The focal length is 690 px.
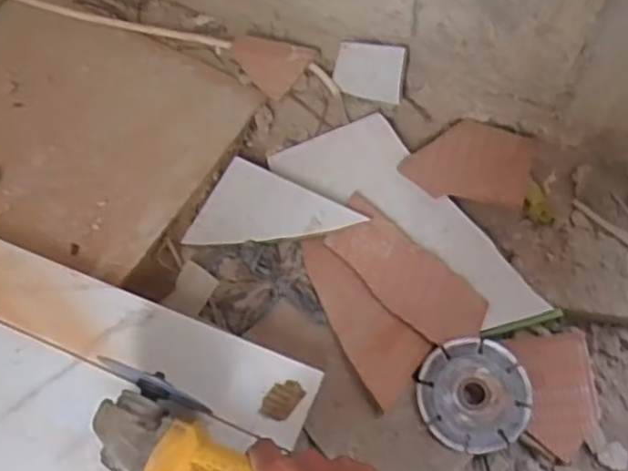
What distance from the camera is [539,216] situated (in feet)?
2.111

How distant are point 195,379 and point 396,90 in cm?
35.7

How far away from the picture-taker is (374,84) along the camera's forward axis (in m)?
0.734

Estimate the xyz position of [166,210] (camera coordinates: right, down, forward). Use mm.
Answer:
(-155, -26, 722)

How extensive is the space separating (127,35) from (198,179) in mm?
232

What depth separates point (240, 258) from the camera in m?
0.720

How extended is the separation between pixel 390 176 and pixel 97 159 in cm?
32.0

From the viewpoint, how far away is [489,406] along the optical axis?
0.602m

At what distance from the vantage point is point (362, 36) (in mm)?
733

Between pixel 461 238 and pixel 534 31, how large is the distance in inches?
7.84

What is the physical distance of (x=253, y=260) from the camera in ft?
2.309

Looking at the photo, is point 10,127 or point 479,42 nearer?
point 479,42

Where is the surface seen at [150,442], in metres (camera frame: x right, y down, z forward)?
(-0.121, 0.153, 0.507)

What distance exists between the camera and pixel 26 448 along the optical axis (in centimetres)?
58.8

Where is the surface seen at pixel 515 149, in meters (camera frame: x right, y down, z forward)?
(0.200, -0.085, 0.681)

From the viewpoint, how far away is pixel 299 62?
77.1 cm

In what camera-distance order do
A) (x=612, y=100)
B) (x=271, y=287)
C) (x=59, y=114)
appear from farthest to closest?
1. (x=59, y=114)
2. (x=271, y=287)
3. (x=612, y=100)

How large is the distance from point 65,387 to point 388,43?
0.461 meters

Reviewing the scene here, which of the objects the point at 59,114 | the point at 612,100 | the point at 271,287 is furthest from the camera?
the point at 59,114

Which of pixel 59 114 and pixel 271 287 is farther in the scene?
pixel 59 114

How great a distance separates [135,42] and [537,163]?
491mm

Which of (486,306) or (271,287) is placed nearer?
(486,306)

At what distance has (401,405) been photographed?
61.4 cm
